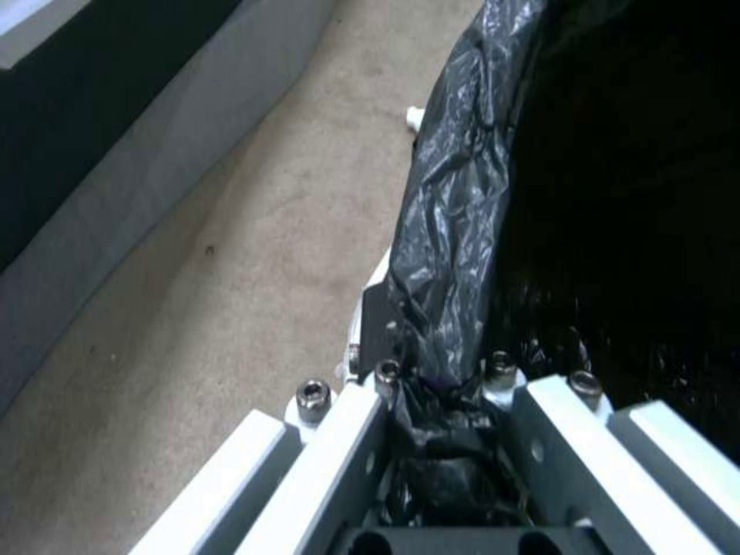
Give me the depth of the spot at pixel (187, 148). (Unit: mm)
It's roughly 726 mm from the lens.
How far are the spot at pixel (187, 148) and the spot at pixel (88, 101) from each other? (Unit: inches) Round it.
Straight line: 10 in.
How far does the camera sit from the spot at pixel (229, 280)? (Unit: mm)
Somewhere near 649 mm.
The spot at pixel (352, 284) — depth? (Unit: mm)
That's 623 mm.
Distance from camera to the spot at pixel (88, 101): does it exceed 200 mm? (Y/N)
Y
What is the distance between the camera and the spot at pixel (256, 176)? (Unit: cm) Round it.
It's 78 cm away.
